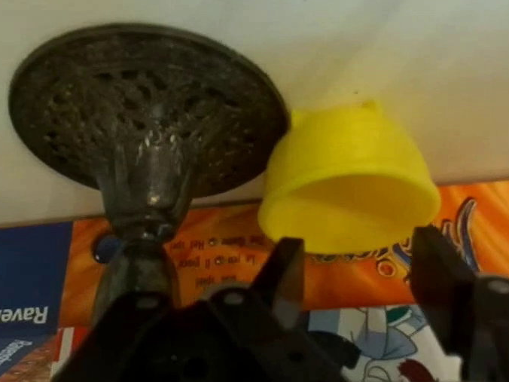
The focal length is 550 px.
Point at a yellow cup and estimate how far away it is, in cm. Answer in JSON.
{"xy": [350, 194], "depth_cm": 18.6}
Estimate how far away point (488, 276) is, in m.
0.149
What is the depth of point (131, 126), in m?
0.172
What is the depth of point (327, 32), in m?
0.155
